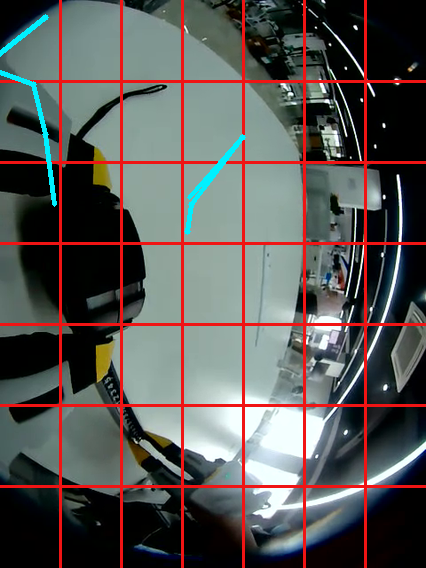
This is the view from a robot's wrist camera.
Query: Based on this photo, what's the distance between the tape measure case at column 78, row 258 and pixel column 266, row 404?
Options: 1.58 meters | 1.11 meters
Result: 1.58 meters
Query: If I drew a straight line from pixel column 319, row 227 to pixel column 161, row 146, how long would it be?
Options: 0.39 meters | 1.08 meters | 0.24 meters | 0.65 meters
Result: 1.08 meters
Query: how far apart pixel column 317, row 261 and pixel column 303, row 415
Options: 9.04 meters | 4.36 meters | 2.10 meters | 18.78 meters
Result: 4.36 meters
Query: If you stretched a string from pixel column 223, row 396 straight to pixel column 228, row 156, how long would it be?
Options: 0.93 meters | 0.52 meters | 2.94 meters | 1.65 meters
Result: 0.52 meters
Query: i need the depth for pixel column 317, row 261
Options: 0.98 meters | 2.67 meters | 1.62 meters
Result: 2.67 meters
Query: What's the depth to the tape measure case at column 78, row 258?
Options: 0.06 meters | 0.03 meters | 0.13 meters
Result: 0.06 meters
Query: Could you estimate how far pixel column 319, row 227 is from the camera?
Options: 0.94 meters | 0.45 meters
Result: 0.94 meters
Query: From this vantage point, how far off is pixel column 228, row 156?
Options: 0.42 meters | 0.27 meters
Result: 0.27 meters
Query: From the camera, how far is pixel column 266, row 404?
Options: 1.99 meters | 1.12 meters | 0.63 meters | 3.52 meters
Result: 1.12 meters
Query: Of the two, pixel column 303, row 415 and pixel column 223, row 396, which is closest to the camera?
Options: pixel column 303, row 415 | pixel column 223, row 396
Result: pixel column 223, row 396
